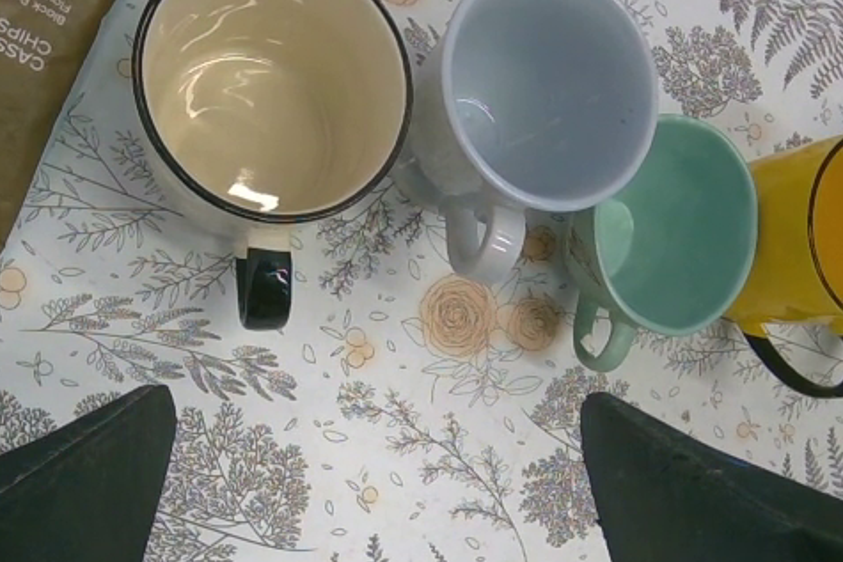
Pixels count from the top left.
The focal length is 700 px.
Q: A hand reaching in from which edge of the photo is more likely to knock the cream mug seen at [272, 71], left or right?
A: Left.
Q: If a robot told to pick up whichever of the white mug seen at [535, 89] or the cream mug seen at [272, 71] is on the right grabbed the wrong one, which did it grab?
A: The cream mug.
